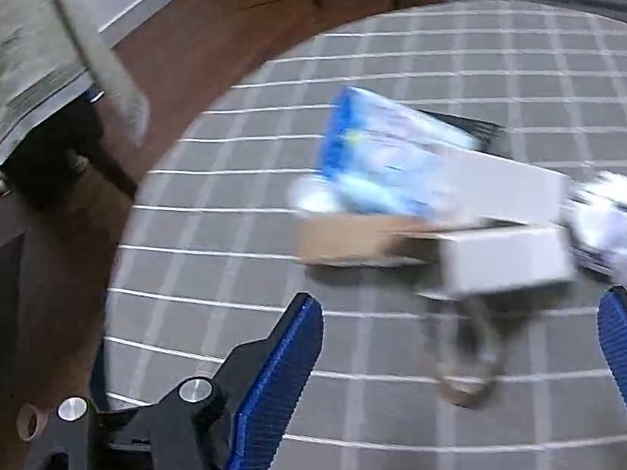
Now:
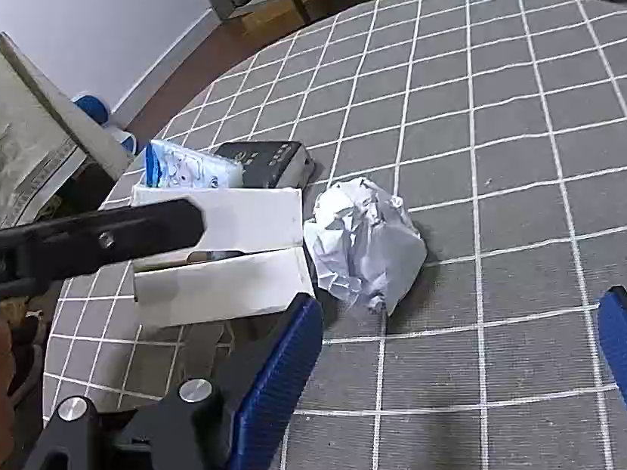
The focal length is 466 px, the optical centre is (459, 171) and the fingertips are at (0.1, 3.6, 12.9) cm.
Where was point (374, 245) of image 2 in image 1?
out of view
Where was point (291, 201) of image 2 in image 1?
[551, 180]
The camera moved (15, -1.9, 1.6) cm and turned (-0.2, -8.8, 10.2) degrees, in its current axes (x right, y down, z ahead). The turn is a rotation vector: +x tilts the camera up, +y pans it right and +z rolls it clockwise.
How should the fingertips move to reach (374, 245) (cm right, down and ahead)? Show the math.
Same point in image 1: out of view, so can't triangulate
Depth by eye ~ 16.7 cm
Right of the camera = (x - centre x) * depth / focal length = (374 - 459) * 16.7 / 466 = -3.0 cm
Down from the camera = (y - centre y) * depth / focal length = (245 - 171) * 16.7 / 466 = 2.7 cm
Offset = (right, down, depth) - fingertips = (-3.0, 2.7, 16.7) - (0.1, 3.6, 12.9) = (-3.1, -0.9, 3.8) cm
Between the fingers? no
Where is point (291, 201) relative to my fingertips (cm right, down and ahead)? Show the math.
Same point in image 1: (551, 180)
Lens distortion: small
With the camera's turn undone = (551, 180) rotated by (0.2, 8.8, -10.2) degrees = (628, 155)
Disparity in x = 628 - 291 = 337 px
Pixels from centre = 628 - 459 = 169 px
Depth = (focal length * move right - pixels from centre * move ahead) / disparity = (466 * 15 - 169 * 1.6) / 337 = (6990 - 270.4) / 337 = 6719.6 / 337 = 19.9 cm
Right of the camera ~ -7.6 cm
Down from the camera ~ 1.4 cm
Offset = (right, down, depth) - fingertips = (-7.6, 1.4, 19.9) - (0.1, 3.6, 12.9) = (-7.7, -2.2, 7.0) cm
Between the fingers? no
